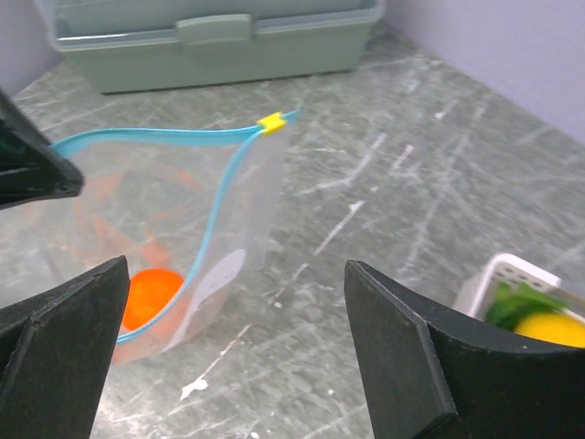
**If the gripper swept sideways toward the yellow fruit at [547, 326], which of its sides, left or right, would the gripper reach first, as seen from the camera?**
left

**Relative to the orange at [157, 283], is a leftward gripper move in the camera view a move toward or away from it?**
toward

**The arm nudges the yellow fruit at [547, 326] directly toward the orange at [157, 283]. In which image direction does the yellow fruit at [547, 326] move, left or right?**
left

